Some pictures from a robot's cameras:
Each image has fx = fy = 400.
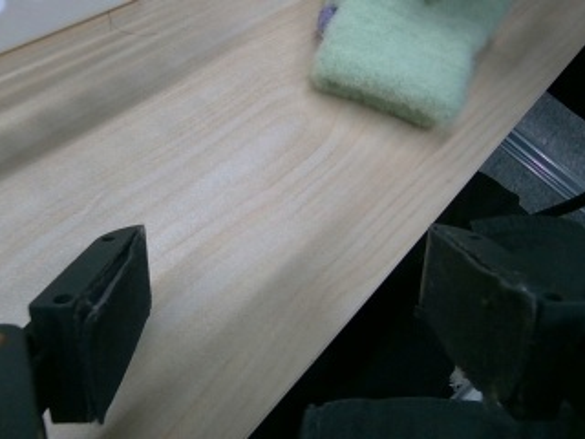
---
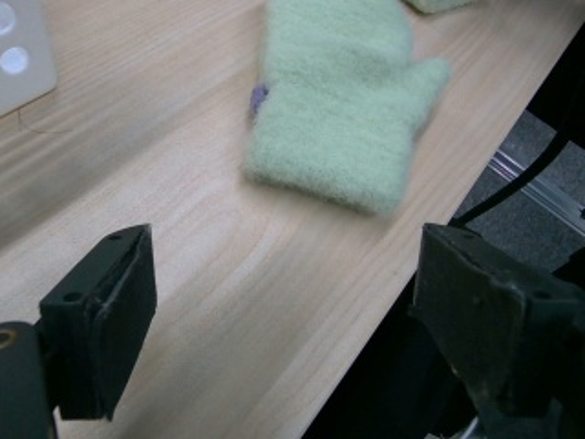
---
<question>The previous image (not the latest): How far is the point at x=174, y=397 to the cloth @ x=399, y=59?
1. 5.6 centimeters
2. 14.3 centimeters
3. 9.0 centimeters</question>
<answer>2</answer>
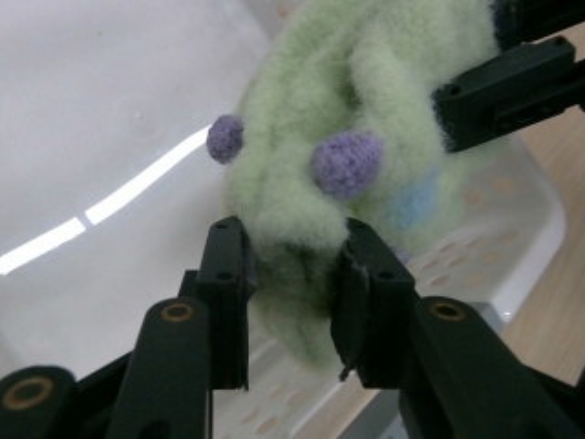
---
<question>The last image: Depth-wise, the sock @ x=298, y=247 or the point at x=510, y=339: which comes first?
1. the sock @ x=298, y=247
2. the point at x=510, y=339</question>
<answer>1</answer>
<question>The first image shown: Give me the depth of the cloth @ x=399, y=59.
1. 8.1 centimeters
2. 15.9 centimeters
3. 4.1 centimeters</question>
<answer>2</answer>
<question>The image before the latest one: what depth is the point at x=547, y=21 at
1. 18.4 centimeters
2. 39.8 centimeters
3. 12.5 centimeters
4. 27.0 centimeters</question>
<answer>4</answer>
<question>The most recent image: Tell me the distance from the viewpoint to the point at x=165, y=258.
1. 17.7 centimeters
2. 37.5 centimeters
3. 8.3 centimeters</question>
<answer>1</answer>
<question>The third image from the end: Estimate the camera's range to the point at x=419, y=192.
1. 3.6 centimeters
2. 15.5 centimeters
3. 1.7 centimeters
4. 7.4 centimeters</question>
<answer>2</answer>
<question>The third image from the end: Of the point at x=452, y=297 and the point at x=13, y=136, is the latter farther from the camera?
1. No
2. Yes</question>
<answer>2</answer>
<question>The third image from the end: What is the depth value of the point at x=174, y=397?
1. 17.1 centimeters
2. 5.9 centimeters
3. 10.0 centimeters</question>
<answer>3</answer>
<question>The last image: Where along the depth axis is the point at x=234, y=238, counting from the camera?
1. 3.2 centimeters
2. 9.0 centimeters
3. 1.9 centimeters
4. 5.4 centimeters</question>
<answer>2</answer>
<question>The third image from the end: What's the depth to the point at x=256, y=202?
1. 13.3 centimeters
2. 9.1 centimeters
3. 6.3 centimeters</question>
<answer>1</answer>
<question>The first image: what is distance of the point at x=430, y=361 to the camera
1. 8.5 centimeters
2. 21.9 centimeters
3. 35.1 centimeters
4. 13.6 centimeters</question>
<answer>2</answer>
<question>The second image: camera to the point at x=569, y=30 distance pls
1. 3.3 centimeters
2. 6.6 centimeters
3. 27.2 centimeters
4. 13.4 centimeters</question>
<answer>3</answer>
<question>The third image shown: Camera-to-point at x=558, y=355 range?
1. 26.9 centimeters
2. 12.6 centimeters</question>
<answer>1</answer>
